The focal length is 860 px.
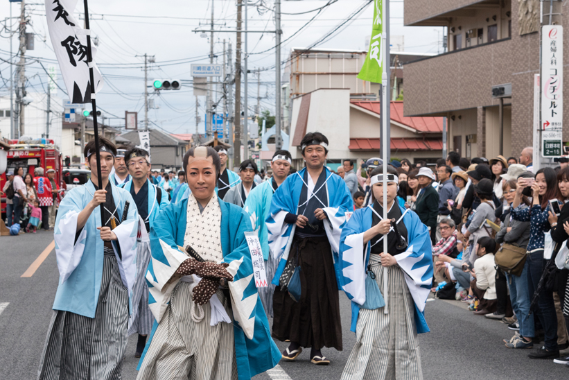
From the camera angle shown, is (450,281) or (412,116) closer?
(450,281)

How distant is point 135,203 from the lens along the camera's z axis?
7.37 meters

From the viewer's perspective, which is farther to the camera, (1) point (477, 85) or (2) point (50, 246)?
(1) point (477, 85)

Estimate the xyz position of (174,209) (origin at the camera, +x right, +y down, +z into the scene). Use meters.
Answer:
(-0.64, 0.11, 5.04)

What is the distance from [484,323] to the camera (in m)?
10.5

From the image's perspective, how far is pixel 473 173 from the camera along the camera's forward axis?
12840 mm

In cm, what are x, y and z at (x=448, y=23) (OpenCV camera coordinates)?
(614, -623, 3277)

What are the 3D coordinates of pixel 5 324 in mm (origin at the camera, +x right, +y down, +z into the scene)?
(-3223, 1555, 9806)

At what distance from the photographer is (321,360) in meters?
8.07

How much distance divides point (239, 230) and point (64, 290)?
77.0 inches

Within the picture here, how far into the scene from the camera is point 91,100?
6411 millimetres

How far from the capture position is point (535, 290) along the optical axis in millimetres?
9021

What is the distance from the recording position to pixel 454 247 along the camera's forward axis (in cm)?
1273

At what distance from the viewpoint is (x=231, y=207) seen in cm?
503

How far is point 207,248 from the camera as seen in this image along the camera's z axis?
4944 millimetres

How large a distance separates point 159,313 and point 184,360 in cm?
31

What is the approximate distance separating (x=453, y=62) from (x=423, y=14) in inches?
105

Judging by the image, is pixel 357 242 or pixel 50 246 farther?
pixel 50 246

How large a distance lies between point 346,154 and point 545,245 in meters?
35.3

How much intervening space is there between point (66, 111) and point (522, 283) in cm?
6976

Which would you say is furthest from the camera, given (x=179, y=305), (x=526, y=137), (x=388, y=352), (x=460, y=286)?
(x=526, y=137)

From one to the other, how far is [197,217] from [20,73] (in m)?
42.9

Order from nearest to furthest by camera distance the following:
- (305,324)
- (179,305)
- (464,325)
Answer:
(179,305) → (305,324) → (464,325)
